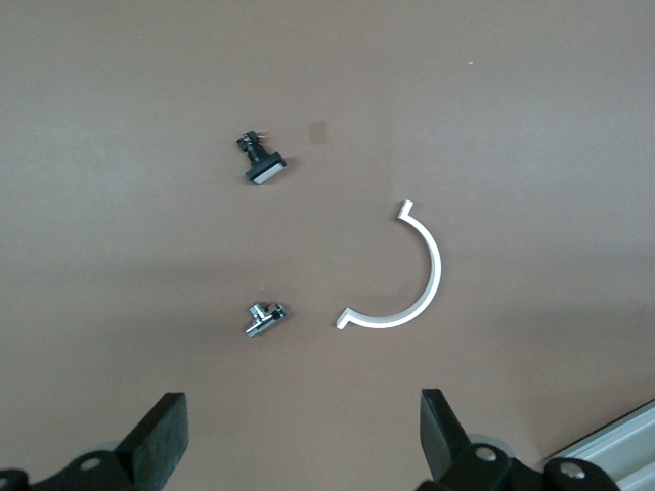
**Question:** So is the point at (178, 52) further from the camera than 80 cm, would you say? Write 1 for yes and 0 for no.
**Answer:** 0

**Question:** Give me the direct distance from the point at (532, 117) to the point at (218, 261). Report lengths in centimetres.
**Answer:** 45.6 cm

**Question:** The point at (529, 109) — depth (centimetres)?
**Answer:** 50.8 cm

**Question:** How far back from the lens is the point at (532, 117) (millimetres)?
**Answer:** 509 mm

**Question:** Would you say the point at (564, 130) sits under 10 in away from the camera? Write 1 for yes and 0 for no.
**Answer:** 0

